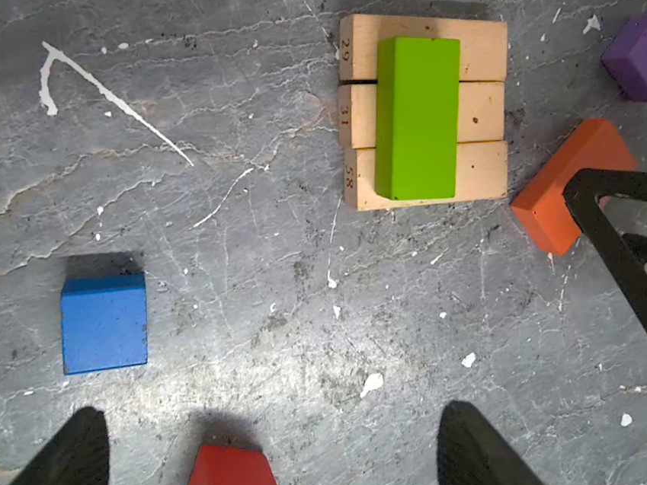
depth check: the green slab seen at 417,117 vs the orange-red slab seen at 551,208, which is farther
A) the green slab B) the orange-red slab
B) the orange-red slab
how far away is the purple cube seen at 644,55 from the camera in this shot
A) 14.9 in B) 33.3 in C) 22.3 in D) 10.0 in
D) 10.0 in
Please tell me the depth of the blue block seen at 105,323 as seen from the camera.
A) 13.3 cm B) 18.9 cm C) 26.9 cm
B) 18.9 cm
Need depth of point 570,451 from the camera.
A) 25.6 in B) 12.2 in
B) 12.2 in
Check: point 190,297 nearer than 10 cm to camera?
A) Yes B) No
B) No
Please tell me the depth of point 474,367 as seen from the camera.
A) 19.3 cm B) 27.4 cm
B) 27.4 cm
